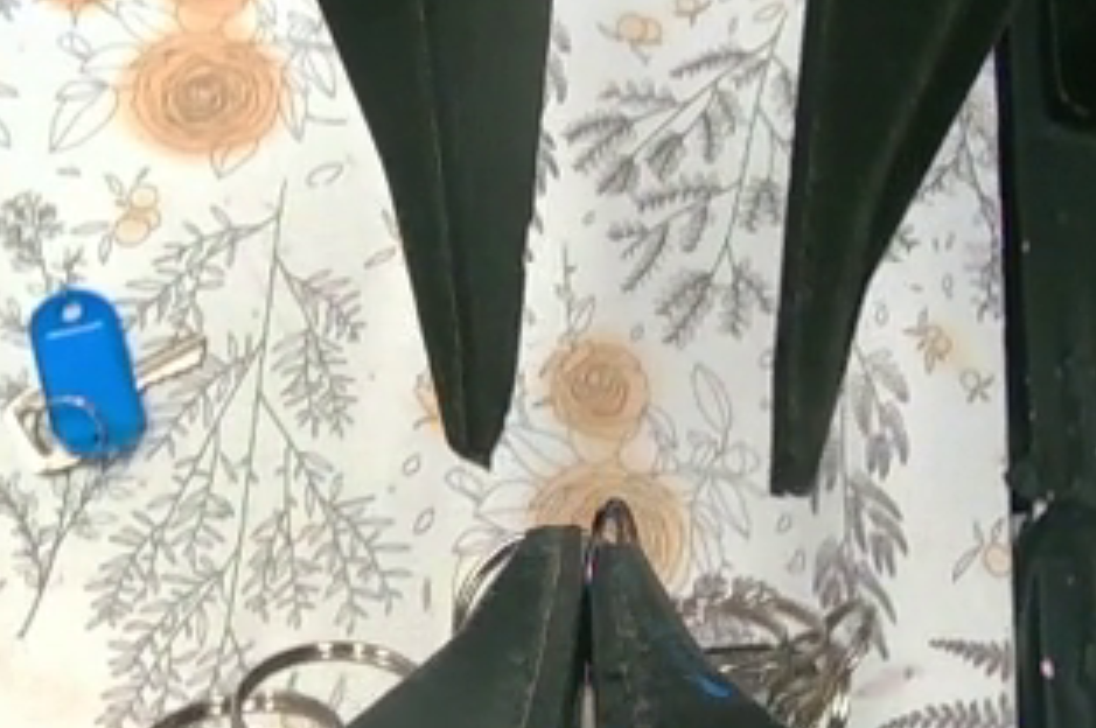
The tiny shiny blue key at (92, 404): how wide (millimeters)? Just about 23 mm.
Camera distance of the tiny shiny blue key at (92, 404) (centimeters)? About 34.2 cm.
